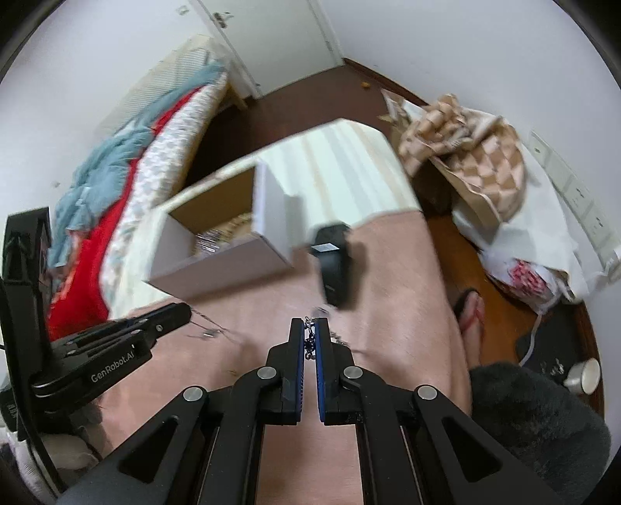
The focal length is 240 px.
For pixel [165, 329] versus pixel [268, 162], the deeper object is pixel [268, 162].
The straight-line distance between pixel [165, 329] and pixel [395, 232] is 23.3 cm.
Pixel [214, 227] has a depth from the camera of 35.5 cm.
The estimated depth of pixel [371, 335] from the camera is 20.0 cm.
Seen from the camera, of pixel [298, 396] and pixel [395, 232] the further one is pixel [395, 232].
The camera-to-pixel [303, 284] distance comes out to 25.1 cm.
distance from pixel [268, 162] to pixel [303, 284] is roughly 25.0 cm
